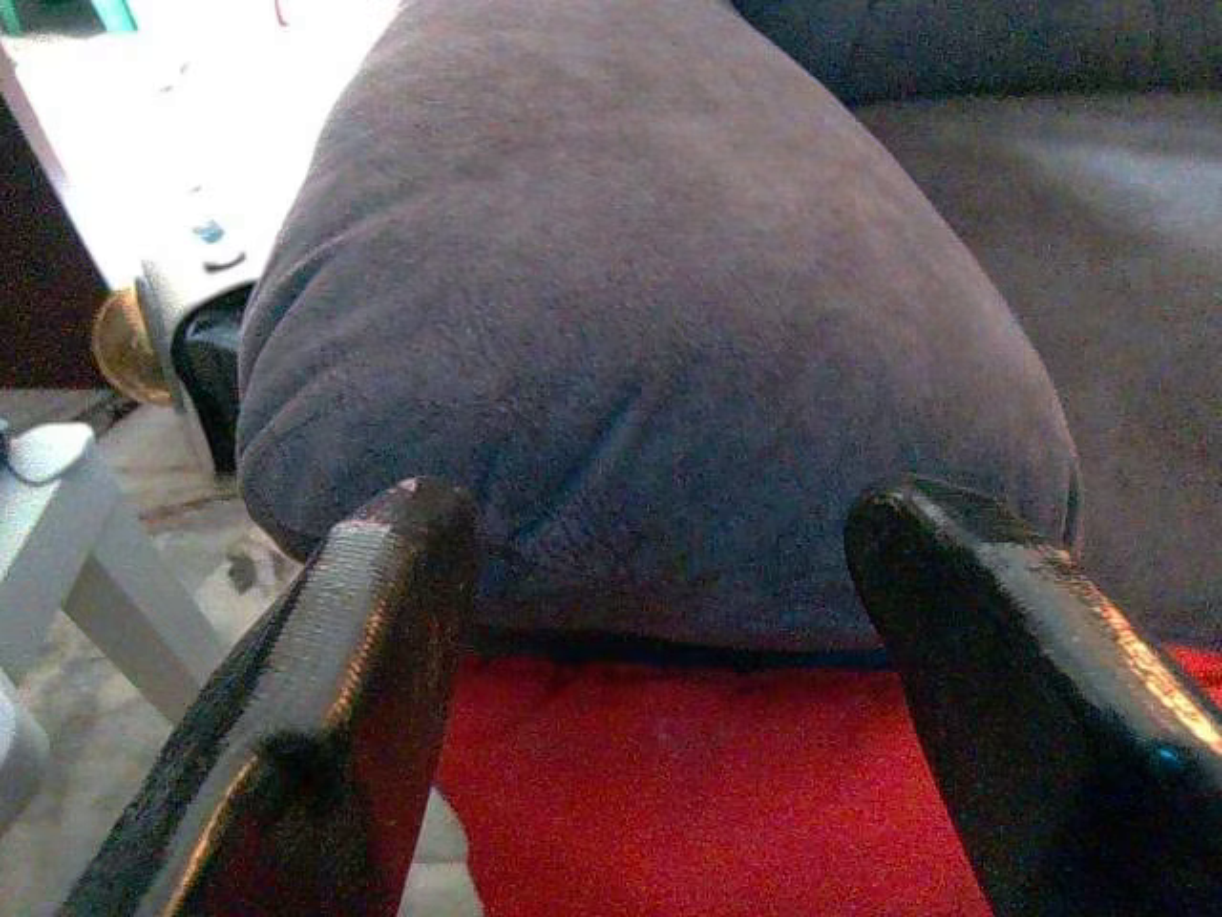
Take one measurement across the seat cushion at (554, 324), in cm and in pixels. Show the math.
Real span: about 22.7 cm
Edges: (245, 324), (1018, 324)
Span in the image = 1018 - 245 = 773 px
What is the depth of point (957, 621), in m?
0.077
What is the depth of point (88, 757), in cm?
68.2
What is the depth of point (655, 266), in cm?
18.5
